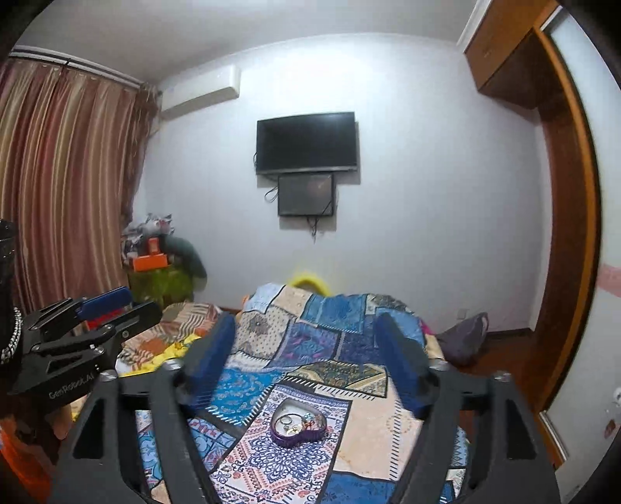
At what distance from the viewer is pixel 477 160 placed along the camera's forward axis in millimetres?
1321

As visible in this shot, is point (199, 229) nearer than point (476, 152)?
No

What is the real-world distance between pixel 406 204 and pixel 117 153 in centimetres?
251.0

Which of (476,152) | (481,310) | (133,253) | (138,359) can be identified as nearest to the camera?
(138,359)

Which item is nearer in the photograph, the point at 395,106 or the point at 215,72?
the point at 395,106

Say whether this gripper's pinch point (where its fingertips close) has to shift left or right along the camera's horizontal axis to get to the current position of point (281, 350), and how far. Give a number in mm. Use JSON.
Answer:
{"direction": "left", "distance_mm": 74}

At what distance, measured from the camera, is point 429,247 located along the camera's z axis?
153.1cm

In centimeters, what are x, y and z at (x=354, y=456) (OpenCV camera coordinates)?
(8.8, 33.8, 29.1)

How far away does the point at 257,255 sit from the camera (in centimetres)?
185.0

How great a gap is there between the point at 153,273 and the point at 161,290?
0.14 metres

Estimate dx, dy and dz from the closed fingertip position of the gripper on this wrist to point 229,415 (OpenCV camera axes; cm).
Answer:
(-14.5, 27.8, 25.4)

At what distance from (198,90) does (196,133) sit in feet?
1.38

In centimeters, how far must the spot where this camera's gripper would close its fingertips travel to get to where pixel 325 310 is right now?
89.8

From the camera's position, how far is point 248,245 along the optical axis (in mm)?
1854

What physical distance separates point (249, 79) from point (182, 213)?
1348 millimetres

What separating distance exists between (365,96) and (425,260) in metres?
1.29

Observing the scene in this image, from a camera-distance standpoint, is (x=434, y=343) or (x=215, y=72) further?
(x=215, y=72)

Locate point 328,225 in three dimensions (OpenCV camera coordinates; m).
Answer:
(0.182, -0.215, 1.684)

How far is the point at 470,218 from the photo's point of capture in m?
1.41

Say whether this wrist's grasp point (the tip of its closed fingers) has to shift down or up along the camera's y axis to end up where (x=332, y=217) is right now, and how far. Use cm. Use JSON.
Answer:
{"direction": "up", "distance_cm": 30.7}

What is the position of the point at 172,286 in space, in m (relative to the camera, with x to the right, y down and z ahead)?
(-1.031, 0.239, 1.695)

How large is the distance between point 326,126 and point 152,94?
1916 millimetres

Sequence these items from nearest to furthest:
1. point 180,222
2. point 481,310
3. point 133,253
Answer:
point 481,310 < point 133,253 < point 180,222

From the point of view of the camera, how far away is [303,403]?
398 millimetres

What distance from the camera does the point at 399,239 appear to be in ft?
5.17

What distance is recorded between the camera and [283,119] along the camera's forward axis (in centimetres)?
155.5

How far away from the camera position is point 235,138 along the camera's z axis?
68.68 inches
